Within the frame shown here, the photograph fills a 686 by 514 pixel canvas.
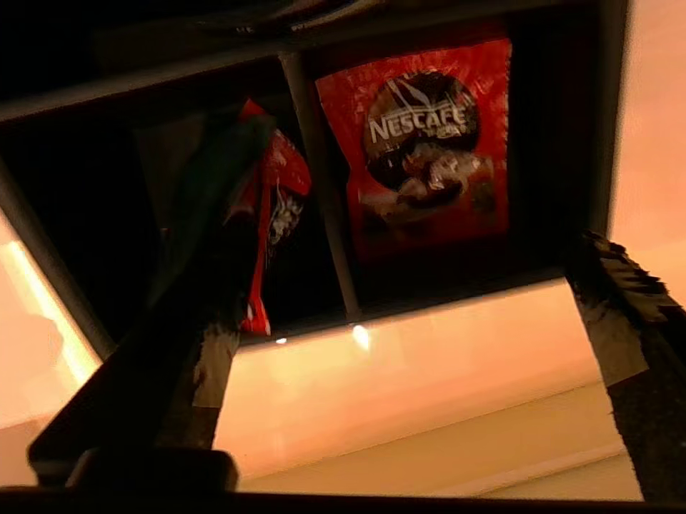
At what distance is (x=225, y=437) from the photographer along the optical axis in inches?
13.73

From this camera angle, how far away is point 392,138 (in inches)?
6.11

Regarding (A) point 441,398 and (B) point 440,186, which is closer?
(B) point 440,186

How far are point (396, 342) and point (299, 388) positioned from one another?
7.8cm

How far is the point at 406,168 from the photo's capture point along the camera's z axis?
0.160 meters

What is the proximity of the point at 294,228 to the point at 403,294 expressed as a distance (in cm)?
4.3

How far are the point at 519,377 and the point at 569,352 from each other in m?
0.040

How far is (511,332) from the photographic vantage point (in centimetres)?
31.4

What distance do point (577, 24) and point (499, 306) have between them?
219mm

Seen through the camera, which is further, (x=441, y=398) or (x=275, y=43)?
(x=441, y=398)

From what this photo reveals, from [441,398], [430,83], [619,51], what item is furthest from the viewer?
[441,398]

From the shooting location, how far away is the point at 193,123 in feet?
0.585

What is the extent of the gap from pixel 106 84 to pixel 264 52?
0.121ft

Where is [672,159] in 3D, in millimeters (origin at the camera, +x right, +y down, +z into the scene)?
(131, -39, 174)

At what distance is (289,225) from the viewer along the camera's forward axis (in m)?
0.155

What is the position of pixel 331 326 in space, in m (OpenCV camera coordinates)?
(-0.003, 0.022, 0.147)

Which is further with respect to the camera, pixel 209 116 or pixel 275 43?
pixel 209 116

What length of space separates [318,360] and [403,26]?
253mm

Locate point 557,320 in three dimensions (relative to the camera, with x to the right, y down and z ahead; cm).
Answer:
(14.8, 4.4, 31.0)

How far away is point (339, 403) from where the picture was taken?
0.339 metres

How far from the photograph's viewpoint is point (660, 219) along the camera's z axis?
0.596 ft

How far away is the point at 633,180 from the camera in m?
0.177

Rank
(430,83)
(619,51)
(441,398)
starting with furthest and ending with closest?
(441,398)
(430,83)
(619,51)
